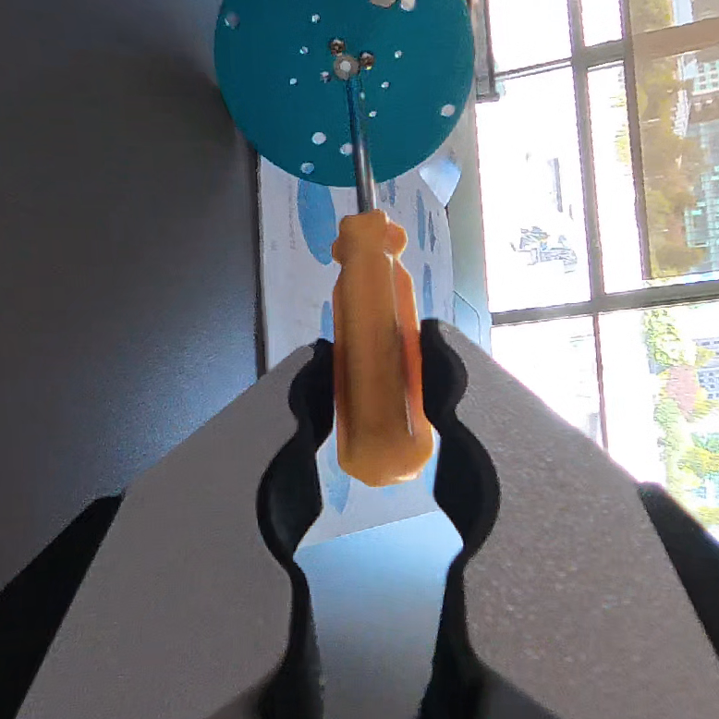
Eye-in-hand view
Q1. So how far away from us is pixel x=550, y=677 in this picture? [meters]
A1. Roughly 0.068 meters.

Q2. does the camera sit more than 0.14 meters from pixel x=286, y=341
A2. Yes.

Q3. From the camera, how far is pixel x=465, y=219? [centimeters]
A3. Roughly 61.2 centimeters.

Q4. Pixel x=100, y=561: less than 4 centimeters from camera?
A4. No.

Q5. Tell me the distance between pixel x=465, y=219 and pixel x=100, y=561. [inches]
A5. Roughly 21.9 inches.

